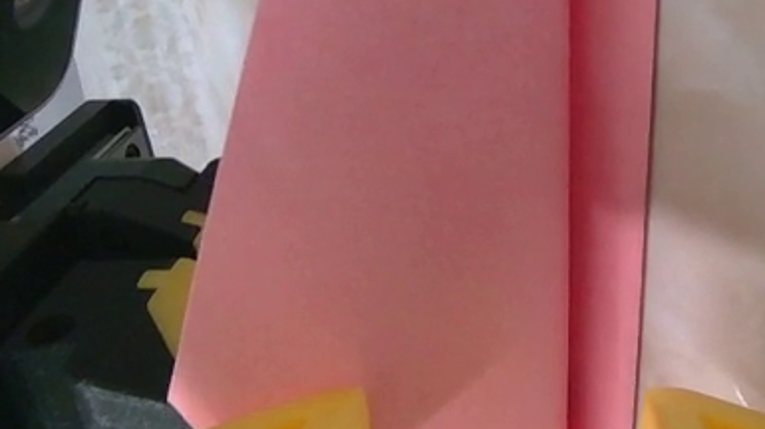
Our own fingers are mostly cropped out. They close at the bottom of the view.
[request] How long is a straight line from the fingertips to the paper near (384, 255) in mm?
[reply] ~25 mm
